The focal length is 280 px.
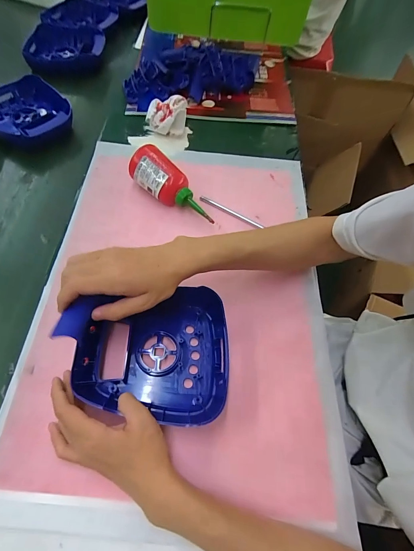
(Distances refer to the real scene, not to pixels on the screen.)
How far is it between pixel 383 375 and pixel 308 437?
0.157 metres

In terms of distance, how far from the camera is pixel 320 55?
1.456 m

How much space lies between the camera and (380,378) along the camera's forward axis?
0.408 m

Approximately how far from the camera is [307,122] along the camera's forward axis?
3.693 ft

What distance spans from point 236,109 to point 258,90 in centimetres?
10.7

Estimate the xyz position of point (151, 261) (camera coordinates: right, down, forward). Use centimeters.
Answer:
(-6.1, -1.3, 30.3)

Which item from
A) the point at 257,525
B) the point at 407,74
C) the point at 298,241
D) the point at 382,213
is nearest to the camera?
the point at 257,525

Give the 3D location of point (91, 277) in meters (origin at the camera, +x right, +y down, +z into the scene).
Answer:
(-0.118, 0.003, 0.276)

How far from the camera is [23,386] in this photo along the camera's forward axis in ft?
1.029

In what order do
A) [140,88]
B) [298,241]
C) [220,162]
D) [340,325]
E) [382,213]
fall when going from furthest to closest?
[140,88], [220,162], [340,325], [298,241], [382,213]

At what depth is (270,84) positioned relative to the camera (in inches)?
28.49

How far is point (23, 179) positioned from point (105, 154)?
0.154 meters

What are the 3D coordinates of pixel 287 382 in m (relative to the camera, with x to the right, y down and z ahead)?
(0.100, 0.140, 0.363)

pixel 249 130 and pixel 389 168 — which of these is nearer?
pixel 249 130

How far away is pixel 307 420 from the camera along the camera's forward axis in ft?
1.114

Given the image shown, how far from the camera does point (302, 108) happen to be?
1088 millimetres

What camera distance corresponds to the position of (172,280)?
31.4cm

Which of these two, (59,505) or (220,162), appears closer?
(59,505)

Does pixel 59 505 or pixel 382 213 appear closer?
pixel 59 505

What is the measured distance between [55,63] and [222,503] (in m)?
0.886

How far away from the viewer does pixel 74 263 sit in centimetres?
28.5

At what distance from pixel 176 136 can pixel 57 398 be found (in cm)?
51.9

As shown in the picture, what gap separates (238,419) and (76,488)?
0.195 m
